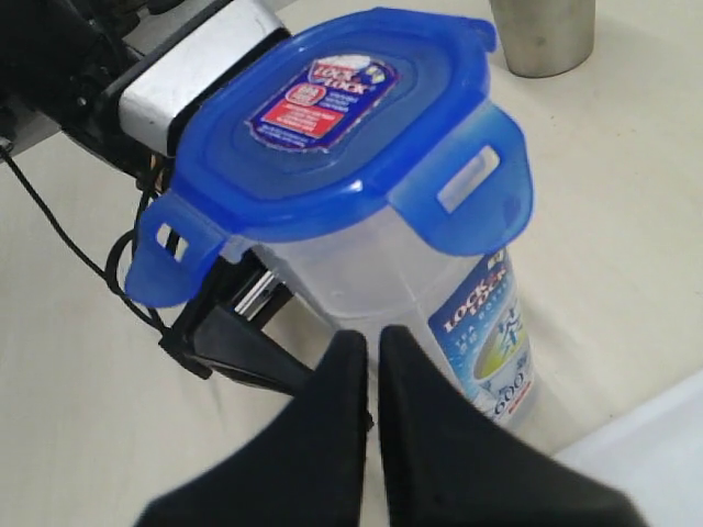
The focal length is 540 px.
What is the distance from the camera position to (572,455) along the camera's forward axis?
0.23 metres

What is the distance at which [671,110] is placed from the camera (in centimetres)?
34.2

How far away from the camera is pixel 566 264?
29.7 cm

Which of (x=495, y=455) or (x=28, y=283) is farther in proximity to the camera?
(x=28, y=283)

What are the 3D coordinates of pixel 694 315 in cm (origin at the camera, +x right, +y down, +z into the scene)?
(16.3, 3.4, 25.8)

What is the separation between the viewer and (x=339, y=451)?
2.69 inches

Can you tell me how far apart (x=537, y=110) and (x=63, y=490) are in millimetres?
385

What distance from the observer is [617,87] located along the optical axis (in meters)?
0.37

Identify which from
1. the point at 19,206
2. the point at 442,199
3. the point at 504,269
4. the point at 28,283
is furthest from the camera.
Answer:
the point at 19,206

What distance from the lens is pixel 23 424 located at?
358mm

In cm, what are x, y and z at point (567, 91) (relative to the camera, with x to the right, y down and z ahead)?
(15.3, -10.8, 38.6)

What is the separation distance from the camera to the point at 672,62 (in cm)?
36.9

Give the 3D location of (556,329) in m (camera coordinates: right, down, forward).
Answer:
(0.104, 0.044, 0.275)

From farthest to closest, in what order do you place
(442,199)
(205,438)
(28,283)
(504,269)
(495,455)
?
(28,283)
(205,438)
(504,269)
(442,199)
(495,455)

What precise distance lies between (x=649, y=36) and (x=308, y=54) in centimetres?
34.2

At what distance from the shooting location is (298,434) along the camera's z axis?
0.242 feet

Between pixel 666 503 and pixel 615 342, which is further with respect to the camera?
pixel 615 342

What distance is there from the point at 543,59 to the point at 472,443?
1.236ft

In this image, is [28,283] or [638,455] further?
[28,283]

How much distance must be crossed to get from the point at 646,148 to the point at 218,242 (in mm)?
294

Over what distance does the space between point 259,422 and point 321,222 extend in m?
0.22

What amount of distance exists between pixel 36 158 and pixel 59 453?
0.41m

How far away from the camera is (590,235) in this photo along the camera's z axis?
0.997 ft
